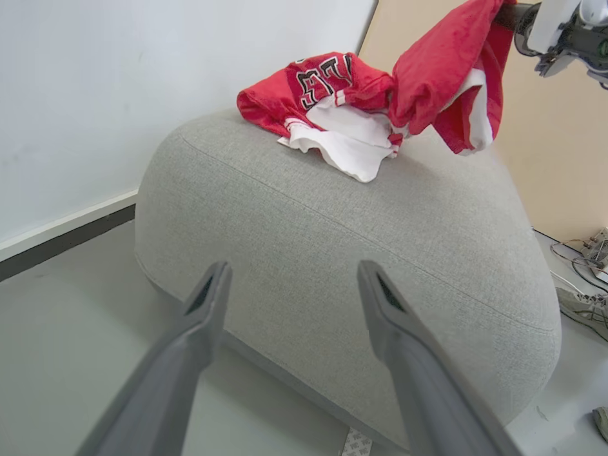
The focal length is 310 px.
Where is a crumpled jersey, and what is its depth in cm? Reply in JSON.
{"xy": [325, 91], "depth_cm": 40.2}
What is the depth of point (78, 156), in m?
0.531
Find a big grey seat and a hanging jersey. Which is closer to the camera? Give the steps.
Big grey seat: pixel (325, 226), depth ≈ 34.2 cm
Hanging jersey: pixel (441, 71), depth ≈ 31.1 cm
Comparison: 31.1 < 34.2
Closer to the camera: hanging jersey
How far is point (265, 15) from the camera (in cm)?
76.5
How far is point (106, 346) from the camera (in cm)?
48.6
